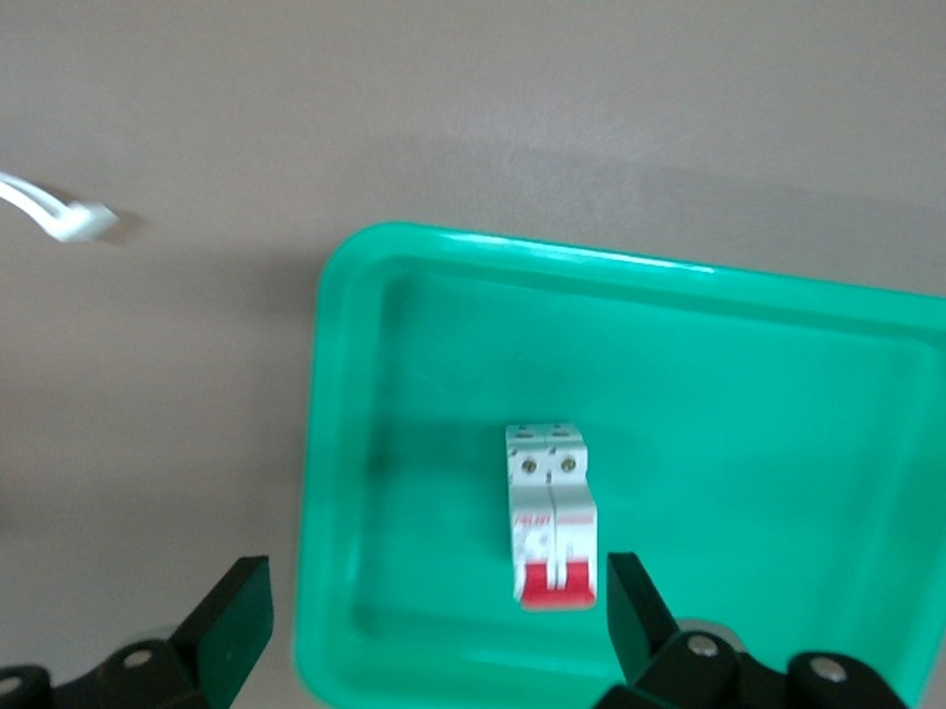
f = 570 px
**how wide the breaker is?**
1.4 in

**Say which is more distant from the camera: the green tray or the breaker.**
The green tray

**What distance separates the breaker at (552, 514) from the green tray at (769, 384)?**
5.4 in

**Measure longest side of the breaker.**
3.4 in

